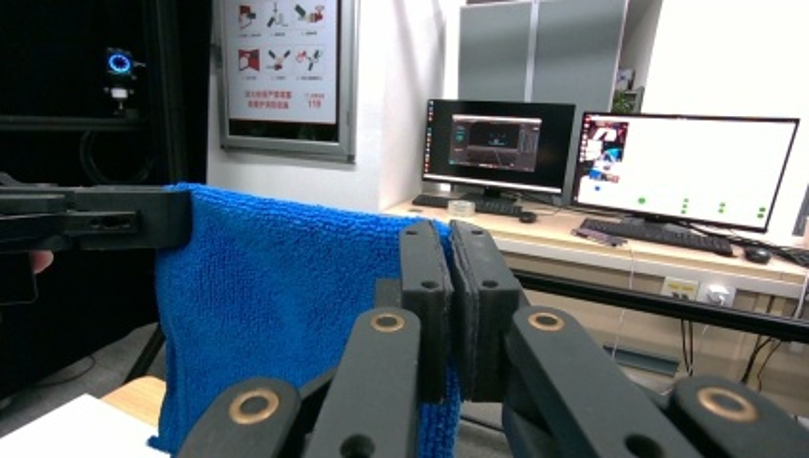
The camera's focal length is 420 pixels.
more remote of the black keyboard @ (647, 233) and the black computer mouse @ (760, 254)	The black keyboard
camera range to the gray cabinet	169.2 centimetres
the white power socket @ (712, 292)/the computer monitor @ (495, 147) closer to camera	The white power socket
